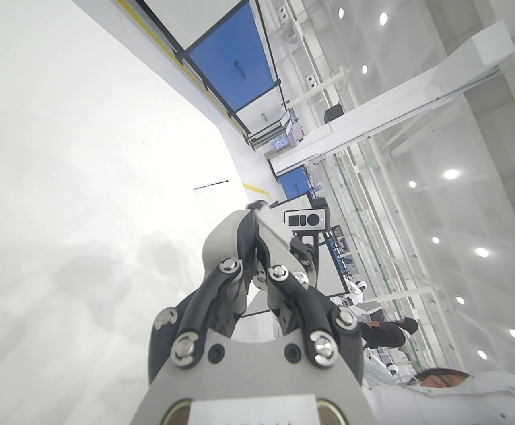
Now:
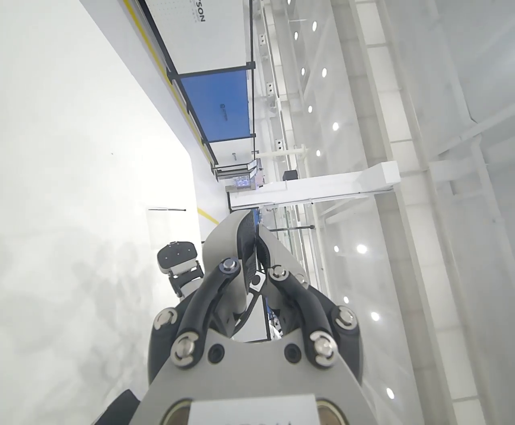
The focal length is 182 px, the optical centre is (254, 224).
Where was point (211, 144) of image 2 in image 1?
[238, 113]
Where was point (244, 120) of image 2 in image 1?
[264, 69]
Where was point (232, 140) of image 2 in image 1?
[257, 99]
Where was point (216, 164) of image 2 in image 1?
[249, 133]
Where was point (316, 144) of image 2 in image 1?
[359, 58]
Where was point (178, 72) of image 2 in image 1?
[184, 48]
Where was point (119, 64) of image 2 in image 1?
[116, 46]
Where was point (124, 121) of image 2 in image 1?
[141, 105]
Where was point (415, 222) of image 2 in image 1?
out of view
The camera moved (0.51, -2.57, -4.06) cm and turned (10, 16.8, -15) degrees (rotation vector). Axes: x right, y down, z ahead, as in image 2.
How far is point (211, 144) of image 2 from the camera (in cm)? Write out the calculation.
Same point in image 1: (238, 113)
Lens distortion: small
Without the rotation = (238, 113) rotated by (-10, -16.8, 15) degrees = (211, 142)
Disparity in y = 142 - 144 = -2 px, too small to triangulate
Depth by eye: about 306.4 cm
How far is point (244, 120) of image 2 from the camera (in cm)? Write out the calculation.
Same point in image 1: (264, 69)
Lens distortion: small
Without the rotation = (264, 69) rotated by (-10, -16.8, 15) degrees = (244, 117)
Disparity in y = 117 - 120 = -3 px, too small to triangulate
Depth by eye: about 262.1 cm
